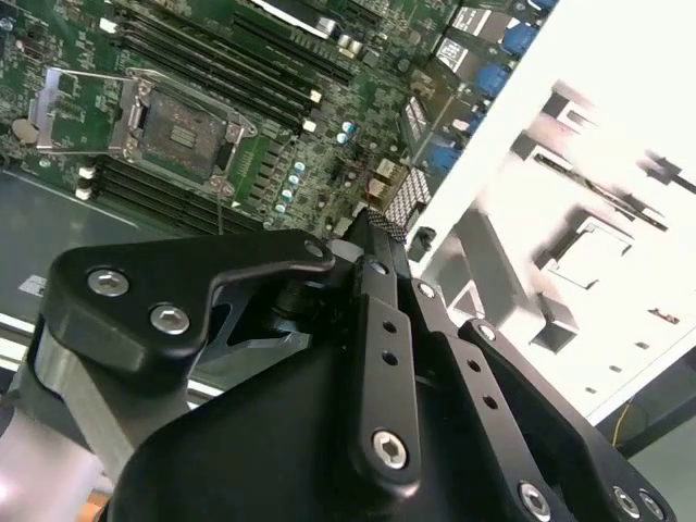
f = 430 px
Question: Determine whether pixel (326, 321) is located at a distance greater than 5.7 cm from the camera.
Answer: yep

Question: Which is closer to where the photo was taken from, pixel (264, 274) or pixel (401, 504)?
Answer: pixel (401, 504)

Question: Depth ordering question: pixel (659, 389) in front of pixel (637, 203) relative to the camera?
Answer: nope

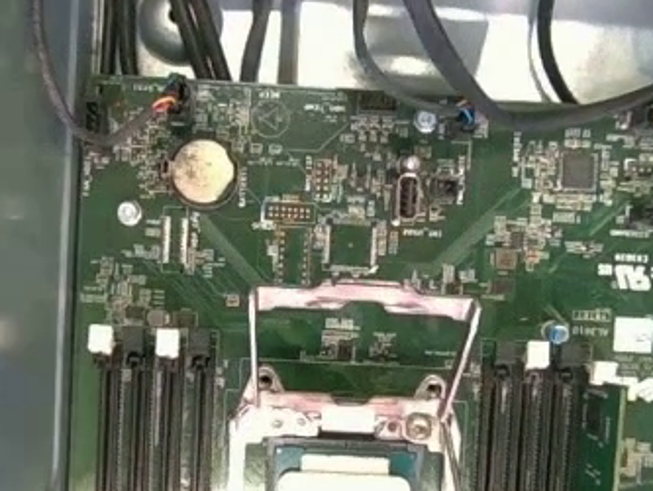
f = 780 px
Question: Determine whether pixel (367, 291) is located at a distance greater than 10 cm from the camera.
Answer: yep

